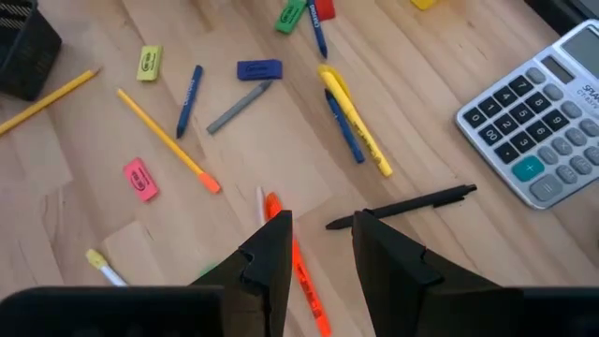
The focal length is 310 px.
1. Hey, the gripper's getting a bit close to the black pen at (x=402, y=208) — which way should it scoot sideways to line up?
right
2. From the camera's view, to reach the black pen at (x=402, y=208), which way must the orange stick at (x=301, y=271) travel horizontally?
right
3. The orange stick at (x=301, y=271) stays where it is. Does the black pen at (x=402, y=208) need to move up or down in the image to get there?
down
